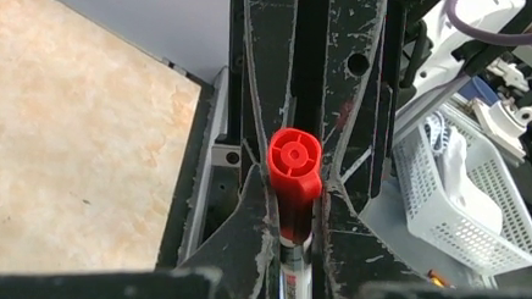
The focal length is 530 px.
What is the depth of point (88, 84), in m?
0.628
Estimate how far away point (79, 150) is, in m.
0.554
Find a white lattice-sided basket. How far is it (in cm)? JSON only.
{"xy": [493, 253], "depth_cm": 89.2}
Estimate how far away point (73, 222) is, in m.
0.492
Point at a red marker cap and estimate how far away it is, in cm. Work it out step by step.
Location: (295, 149)
Edges: (272, 185), (321, 185)
Size in pixels = 321 - 272 = 49 px
Physical size: about 1.1 cm
Distance = focal length * physical size / size in pixels = 530 * 1.1 / 49 = 11.9 cm
